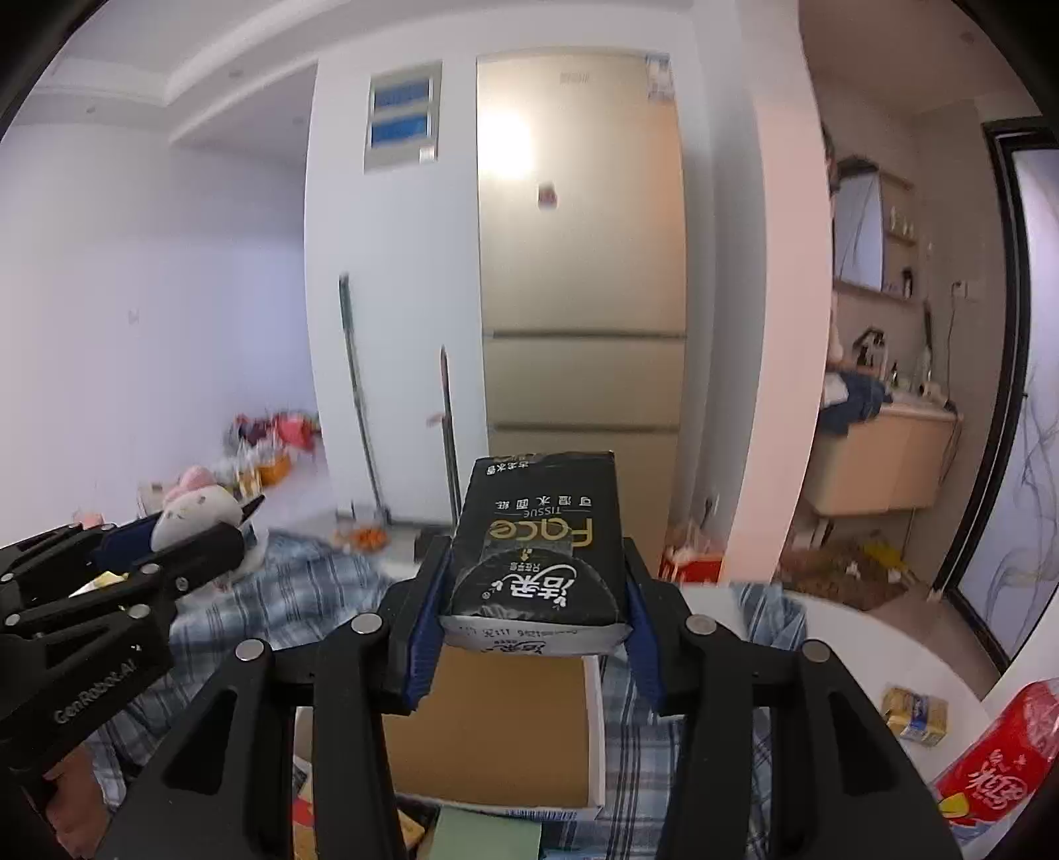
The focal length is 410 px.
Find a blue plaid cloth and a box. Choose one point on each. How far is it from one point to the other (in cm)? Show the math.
Blue plaid cloth: at (306, 586), depth ~ 41.7 cm
Box: at (535, 580), depth ~ 9.5 cm
Gap across the image ~ 30.3 cm
Depth gap = 41.7 - 9.5 = 32.2 cm
Straight-line distance = sqrt(gap across the image**2 + depth gap**2) = sqrt(30.3**2 + 32.2**2) = 44.2 cm
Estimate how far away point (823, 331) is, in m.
0.940
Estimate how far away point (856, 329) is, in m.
1.248
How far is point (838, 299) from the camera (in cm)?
122.2
